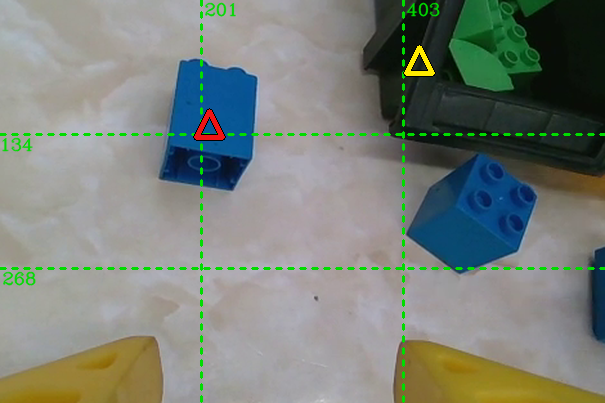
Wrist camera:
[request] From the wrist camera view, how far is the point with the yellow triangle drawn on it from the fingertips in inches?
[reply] 6.0 inches.
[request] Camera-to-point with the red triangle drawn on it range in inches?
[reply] 7.5 inches.
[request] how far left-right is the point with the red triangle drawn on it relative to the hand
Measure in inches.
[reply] Left: 1.0 inches.
